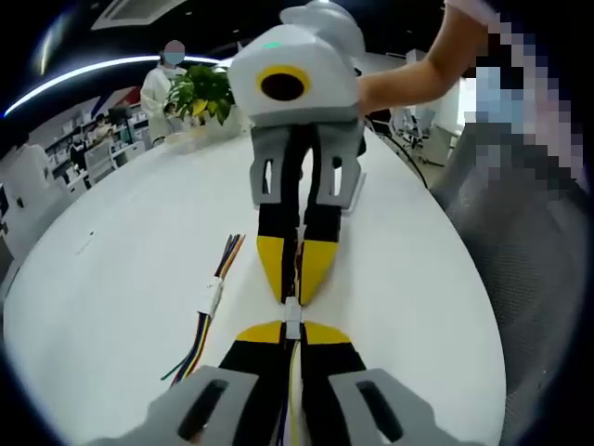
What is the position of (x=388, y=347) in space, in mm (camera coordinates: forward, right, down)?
(104, 63, 79)

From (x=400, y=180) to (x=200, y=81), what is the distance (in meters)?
0.653

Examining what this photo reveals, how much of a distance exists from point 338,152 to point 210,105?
0.581 metres

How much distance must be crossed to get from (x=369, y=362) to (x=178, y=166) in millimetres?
541

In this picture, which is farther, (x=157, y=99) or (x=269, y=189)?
(x=157, y=99)

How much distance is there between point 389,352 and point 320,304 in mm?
63

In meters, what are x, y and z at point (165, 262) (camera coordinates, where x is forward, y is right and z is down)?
(0.171, -0.135, 0.034)

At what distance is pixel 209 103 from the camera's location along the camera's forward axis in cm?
48.1

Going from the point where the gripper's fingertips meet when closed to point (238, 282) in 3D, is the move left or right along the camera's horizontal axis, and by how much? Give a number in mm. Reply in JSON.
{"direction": "left", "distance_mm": 45}

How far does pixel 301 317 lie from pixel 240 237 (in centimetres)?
10.8

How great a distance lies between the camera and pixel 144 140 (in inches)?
83.94

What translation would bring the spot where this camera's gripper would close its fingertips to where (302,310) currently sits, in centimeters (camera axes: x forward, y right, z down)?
(0.9, 0.7, 0.7)

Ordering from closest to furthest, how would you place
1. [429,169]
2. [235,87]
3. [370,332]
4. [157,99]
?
[235,87] < [370,332] < [157,99] < [429,169]

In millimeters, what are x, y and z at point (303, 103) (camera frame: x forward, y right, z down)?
(98, 5, -74)

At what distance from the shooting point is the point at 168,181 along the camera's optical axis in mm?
352

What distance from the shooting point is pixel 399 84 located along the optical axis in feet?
0.547

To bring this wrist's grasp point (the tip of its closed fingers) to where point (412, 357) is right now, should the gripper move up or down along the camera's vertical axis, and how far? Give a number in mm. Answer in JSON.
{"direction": "down", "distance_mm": 35}

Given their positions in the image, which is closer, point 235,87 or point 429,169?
point 235,87

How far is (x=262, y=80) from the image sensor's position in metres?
0.081

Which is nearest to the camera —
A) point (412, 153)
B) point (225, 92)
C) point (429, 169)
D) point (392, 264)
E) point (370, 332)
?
point (370, 332)

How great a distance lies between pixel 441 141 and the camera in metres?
2.460

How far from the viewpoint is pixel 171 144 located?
59.0 centimetres

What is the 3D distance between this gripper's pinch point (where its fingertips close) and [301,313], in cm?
1.1

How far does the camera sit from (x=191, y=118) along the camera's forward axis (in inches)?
24.42

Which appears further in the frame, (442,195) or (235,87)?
(442,195)

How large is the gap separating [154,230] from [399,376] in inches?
11.88

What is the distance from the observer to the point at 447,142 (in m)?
2.363
